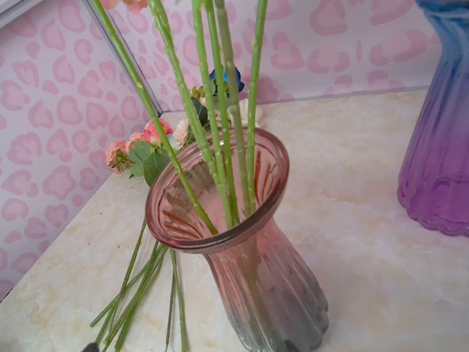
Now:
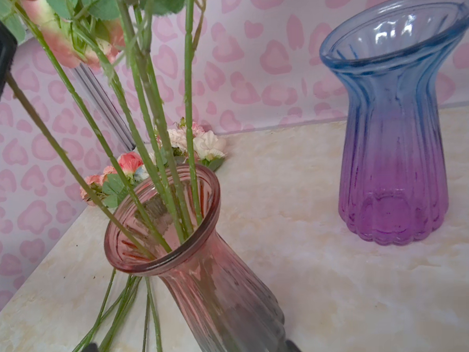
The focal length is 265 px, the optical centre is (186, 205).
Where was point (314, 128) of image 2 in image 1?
[366, 99]
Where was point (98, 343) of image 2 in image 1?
[123, 312]
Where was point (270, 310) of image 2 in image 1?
[316, 297]
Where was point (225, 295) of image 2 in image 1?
[274, 280]
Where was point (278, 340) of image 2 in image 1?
[321, 330]
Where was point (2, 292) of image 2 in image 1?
[28, 254]
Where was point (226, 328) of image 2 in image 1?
[270, 314]
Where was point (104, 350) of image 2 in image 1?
[129, 320]
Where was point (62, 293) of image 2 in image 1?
[86, 260]
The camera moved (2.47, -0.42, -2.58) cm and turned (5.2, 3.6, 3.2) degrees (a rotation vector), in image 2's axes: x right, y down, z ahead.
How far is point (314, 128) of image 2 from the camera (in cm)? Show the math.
Match in image 1: (366, 99)
Lens distortion: small, but non-square pixels can throw off triangulation
Depth ≈ 52.1 cm
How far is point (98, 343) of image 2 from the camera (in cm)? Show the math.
Match in image 1: (123, 312)
Lens distortion: small, but non-square pixels can throw off triangulation
Depth ≈ 42.0 cm
